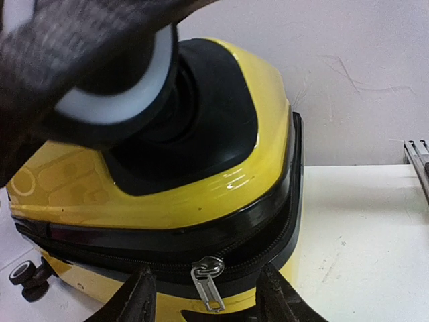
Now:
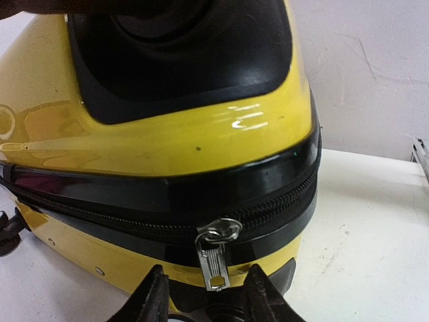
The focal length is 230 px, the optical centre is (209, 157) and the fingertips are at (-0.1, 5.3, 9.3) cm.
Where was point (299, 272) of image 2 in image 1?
[302, 283]
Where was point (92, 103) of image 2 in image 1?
[121, 183]
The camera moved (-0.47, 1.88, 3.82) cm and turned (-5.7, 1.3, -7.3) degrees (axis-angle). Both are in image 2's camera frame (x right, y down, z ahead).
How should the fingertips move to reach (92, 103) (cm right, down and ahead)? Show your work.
Match in image 1: (121, 183)
Lens distortion: too large to triangulate
Estimated depth ≈ 7.9 cm
Right of the camera ≈ -4.5 cm
Down from the camera ≈ -2.1 cm
Offset = (right, down, depth) − fingertips = (-4.5, -2.1, 7.9) − (-0.1, 5.3, 9.3) = (-4.4, -7.4, -1.4) cm
Between the fingers? no
